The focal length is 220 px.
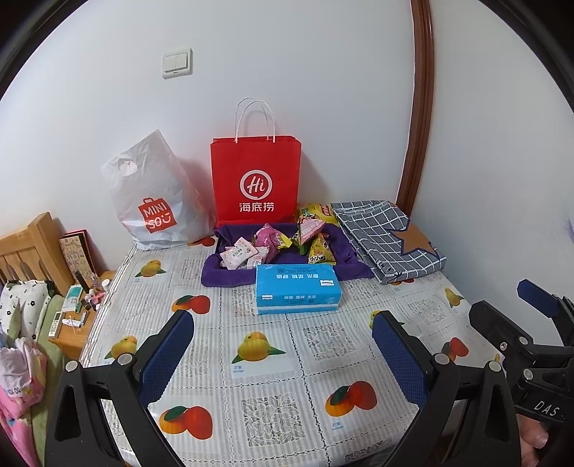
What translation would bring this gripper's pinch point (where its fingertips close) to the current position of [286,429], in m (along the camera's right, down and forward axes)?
(0.005, 0.209, 0.093)

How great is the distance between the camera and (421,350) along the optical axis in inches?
2.82

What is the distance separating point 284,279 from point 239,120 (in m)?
0.463

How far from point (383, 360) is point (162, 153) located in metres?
0.620

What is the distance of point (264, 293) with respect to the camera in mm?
374

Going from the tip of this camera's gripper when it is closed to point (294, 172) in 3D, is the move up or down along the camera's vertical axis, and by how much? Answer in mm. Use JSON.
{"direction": "up", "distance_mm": 234}

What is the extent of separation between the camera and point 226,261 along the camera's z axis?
19.06 inches

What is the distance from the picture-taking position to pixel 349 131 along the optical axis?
24.27 inches

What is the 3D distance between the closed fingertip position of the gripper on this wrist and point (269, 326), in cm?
27.0

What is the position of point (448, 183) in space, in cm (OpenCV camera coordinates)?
(54.6, -21.6, 55.1)

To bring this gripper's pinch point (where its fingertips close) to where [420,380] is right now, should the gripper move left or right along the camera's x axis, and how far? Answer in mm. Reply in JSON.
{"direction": "right", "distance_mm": 51}

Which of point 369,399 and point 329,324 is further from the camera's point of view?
point 329,324

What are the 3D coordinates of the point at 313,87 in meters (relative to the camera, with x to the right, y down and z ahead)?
(0.088, -0.475, 0.518)

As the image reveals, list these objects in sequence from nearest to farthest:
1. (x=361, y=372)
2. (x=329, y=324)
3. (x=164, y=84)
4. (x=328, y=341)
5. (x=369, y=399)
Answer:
(x=369, y=399) → (x=361, y=372) → (x=328, y=341) → (x=329, y=324) → (x=164, y=84)

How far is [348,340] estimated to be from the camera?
352 mm

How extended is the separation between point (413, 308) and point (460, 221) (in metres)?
0.367

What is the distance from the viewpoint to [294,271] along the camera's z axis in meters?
0.417

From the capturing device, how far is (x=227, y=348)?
1.094 feet

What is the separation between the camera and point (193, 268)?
0.500 meters

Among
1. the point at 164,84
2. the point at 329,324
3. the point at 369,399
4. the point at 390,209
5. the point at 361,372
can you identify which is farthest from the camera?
the point at 390,209

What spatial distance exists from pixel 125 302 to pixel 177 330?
429 millimetres

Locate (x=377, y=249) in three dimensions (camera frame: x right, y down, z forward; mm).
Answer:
(244, 2, 535)

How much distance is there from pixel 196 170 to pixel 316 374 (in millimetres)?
612

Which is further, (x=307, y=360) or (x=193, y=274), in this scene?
(x=193, y=274)

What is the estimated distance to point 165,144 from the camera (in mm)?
444

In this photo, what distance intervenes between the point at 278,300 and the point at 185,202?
344mm

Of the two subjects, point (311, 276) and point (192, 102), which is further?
point (192, 102)
